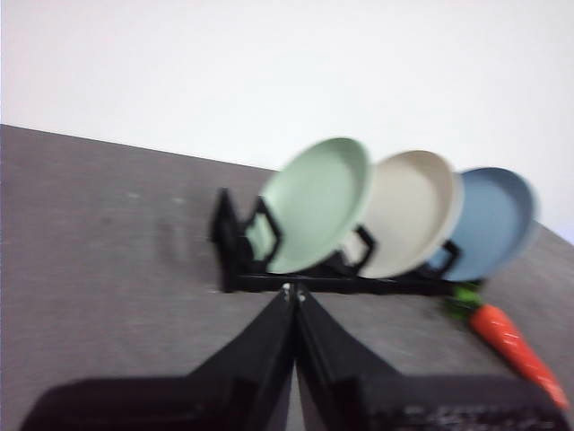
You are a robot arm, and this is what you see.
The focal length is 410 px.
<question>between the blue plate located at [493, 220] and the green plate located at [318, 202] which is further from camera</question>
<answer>The blue plate.</answer>
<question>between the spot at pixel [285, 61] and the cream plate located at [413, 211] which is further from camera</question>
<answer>The spot at pixel [285, 61].</answer>
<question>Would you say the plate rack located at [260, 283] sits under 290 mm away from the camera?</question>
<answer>Nope.</answer>
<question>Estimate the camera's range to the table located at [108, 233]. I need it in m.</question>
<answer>0.506 m.</answer>
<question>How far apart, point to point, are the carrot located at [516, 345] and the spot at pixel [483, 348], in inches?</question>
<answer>1.5 in.</answer>
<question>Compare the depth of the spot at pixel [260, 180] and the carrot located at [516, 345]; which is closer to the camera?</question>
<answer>The carrot located at [516, 345].</answer>
